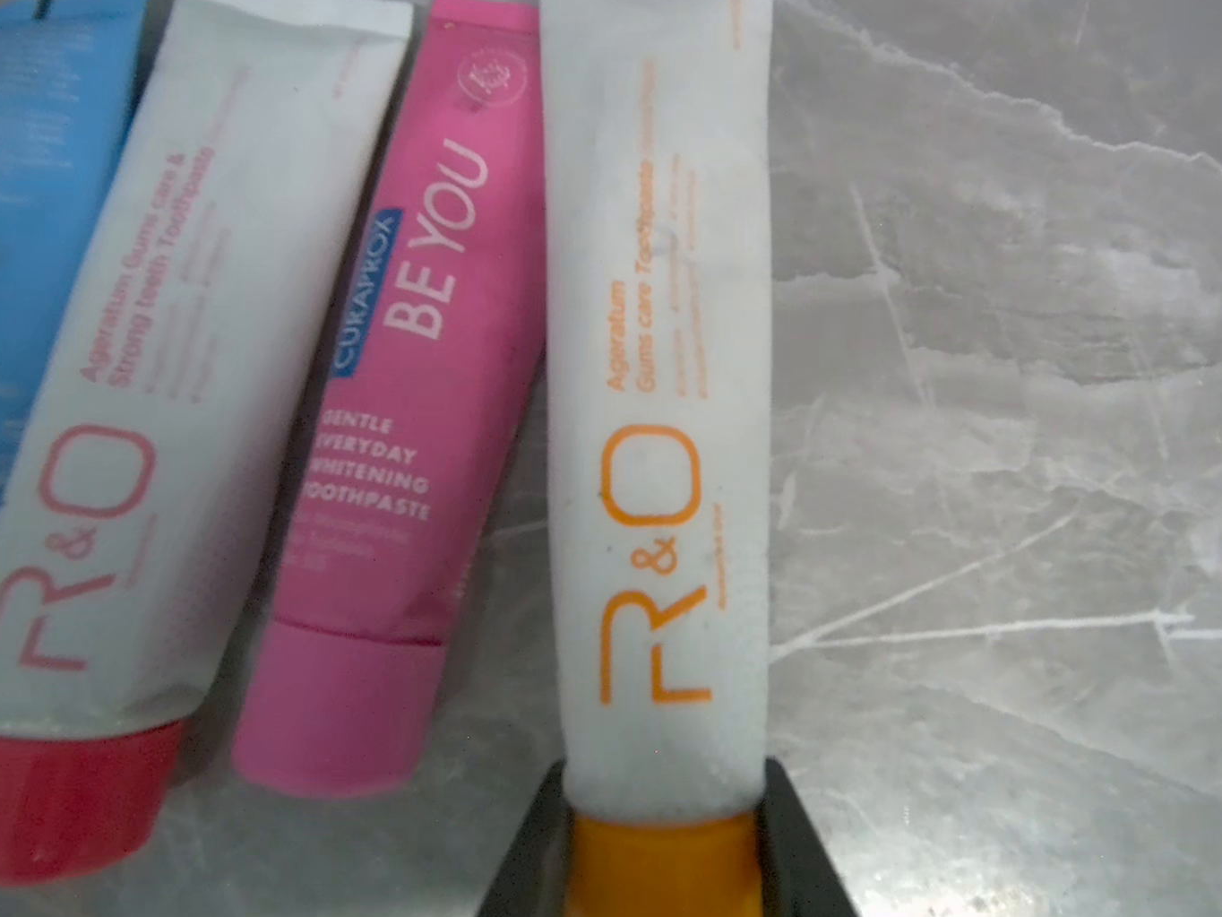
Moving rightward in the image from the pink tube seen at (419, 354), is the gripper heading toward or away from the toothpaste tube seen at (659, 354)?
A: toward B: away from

A: toward

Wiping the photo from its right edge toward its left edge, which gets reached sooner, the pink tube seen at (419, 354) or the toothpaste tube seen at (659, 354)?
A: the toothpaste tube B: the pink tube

A: the toothpaste tube

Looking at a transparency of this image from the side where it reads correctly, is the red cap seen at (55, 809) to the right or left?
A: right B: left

B: left

